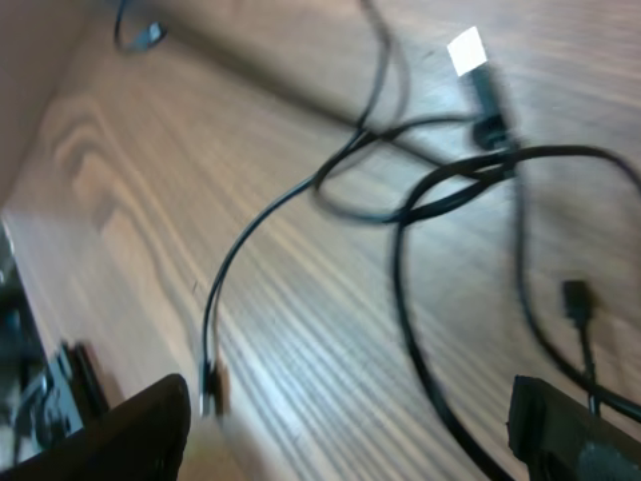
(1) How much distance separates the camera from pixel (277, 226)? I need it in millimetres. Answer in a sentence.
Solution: The range from the camera to pixel (277, 226) is 289 mm.
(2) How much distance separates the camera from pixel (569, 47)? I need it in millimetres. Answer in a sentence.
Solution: The range from the camera to pixel (569, 47) is 189 mm.
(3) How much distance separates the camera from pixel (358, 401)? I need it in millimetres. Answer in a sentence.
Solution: The range from the camera to pixel (358, 401) is 220 mm.
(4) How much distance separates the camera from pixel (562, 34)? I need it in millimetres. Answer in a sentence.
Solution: The range from the camera to pixel (562, 34) is 192 mm.
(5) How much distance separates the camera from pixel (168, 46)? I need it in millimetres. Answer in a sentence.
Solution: The range from the camera to pixel (168, 46) is 454 mm.
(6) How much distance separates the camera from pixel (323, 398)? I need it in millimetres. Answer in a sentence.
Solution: The range from the camera to pixel (323, 398) is 234 mm.
